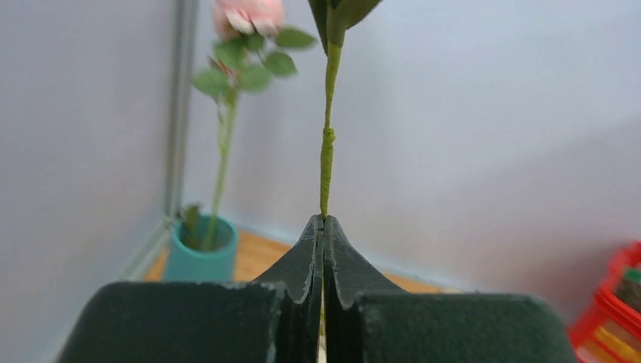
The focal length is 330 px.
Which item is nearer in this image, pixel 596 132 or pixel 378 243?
pixel 596 132

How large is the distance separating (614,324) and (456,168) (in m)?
0.320

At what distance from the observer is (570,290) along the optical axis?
0.729 metres

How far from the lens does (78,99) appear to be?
36.1cm

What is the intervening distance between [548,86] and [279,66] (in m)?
0.437

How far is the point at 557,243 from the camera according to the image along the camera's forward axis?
66.9 centimetres

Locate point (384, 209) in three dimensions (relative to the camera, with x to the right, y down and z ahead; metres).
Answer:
(0.118, 0.051, 0.666)

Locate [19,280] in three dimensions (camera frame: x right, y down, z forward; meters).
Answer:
(-0.335, 0.105, 0.353)

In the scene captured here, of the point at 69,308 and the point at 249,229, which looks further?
the point at 249,229

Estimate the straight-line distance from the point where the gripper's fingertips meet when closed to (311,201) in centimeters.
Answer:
52.4

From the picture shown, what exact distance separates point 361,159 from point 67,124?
0.436 meters

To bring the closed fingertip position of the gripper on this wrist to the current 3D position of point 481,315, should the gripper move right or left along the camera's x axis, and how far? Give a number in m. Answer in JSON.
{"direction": "right", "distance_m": 0.016}

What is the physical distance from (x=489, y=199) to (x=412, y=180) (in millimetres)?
157

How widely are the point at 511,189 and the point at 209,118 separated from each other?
58.4 centimetres

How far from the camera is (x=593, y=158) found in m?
0.573

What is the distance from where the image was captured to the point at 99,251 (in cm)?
48.3

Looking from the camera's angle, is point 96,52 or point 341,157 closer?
point 96,52

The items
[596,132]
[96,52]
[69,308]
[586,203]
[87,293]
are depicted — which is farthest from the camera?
[586,203]

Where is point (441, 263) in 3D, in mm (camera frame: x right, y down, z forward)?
(255, 175, 724)

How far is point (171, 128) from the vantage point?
0.592 meters

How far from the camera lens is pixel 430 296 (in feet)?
0.109

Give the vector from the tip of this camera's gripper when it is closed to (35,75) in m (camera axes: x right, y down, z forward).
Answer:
(-0.269, -0.119, 0.150)

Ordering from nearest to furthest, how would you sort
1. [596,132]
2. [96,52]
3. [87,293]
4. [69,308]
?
[96,52] < [69,308] < [87,293] < [596,132]

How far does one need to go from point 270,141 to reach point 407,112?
0.254 meters

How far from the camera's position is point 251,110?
0.585m

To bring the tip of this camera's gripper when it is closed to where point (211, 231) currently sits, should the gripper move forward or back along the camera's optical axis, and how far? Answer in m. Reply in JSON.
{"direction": "forward", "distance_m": 0.241}

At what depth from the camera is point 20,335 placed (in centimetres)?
37.8
